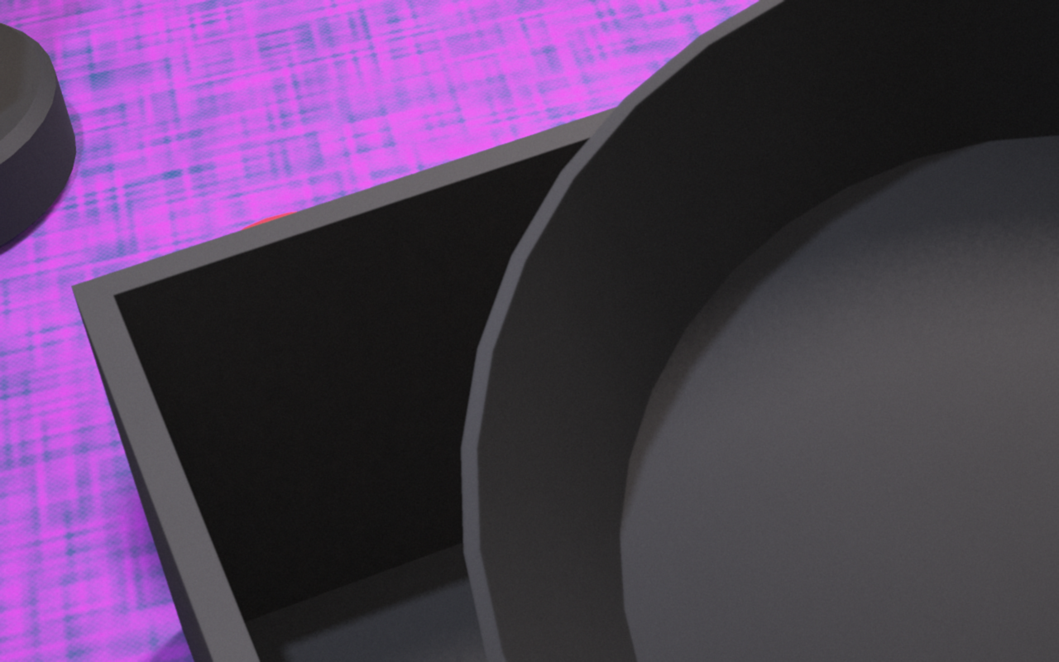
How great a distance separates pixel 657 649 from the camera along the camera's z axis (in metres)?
0.455

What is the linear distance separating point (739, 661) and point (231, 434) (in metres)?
0.165

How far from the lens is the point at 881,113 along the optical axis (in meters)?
0.492

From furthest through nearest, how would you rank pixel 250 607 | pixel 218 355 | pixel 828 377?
1. pixel 250 607
2. pixel 218 355
3. pixel 828 377

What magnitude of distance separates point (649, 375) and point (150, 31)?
0.395m

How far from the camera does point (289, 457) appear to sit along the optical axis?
57.7 cm

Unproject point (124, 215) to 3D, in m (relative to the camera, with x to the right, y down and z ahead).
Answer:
(-0.130, -0.037, 0.746)

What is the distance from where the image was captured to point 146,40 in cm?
81.9

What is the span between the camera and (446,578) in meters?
0.610

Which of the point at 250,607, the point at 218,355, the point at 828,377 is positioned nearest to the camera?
the point at 828,377

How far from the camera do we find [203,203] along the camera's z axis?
2.446 feet

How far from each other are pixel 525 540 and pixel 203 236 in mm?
320

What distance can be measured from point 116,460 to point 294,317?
0.133 metres

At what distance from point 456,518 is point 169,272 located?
120mm

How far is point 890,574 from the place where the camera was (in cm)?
45.7

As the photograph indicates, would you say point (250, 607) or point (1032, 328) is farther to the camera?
point (250, 607)

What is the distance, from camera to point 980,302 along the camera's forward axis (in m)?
0.483

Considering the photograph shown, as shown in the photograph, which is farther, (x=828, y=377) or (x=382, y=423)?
(x=382, y=423)

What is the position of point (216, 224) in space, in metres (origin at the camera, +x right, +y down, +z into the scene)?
(-0.099, -0.034, 0.737)

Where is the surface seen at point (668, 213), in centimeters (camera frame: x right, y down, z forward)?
(2.9, -2.4, 47.7)

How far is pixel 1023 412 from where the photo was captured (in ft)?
1.544

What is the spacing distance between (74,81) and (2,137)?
85mm

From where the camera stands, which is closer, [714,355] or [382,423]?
[714,355]
